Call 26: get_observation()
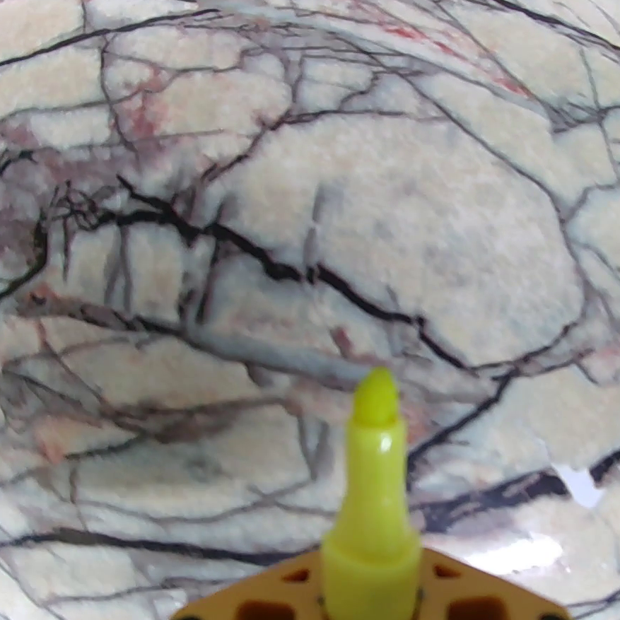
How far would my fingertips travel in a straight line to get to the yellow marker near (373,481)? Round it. About 4 centimeters.
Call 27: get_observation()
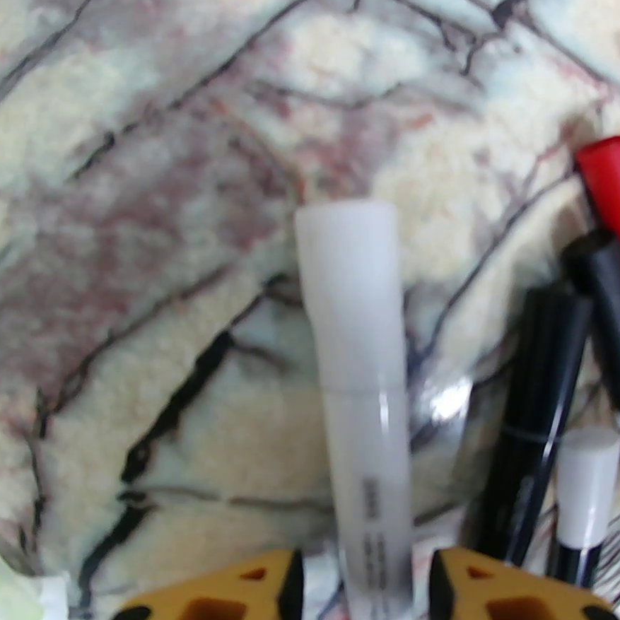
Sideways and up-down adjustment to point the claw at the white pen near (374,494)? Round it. Correction is 1 centimeter to the right and 2 centimeters up.
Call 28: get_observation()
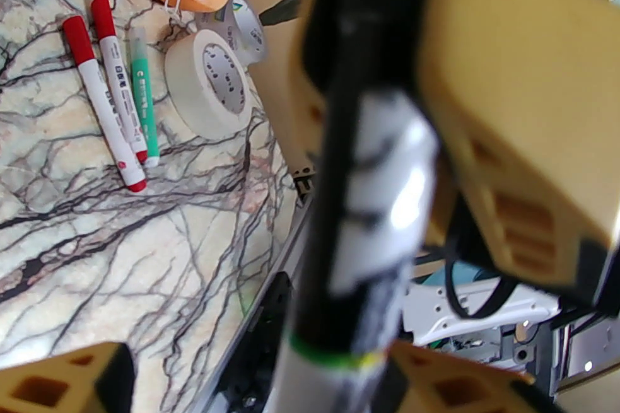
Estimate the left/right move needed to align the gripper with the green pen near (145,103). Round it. I'd say 7 centimeters to the left.
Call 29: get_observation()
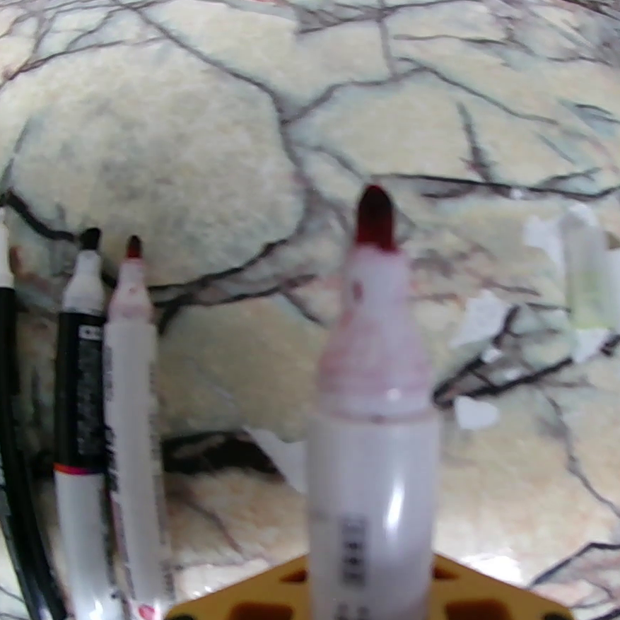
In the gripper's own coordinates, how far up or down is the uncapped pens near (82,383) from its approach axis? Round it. Should be 2 centimeters up.
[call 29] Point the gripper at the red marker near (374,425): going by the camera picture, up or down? Looks like up.
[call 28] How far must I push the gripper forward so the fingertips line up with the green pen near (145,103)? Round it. About 27 centimeters.
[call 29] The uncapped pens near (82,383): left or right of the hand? Left, judging by the image.
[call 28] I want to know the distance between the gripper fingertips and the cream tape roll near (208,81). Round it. I'd put it at 34 centimeters.
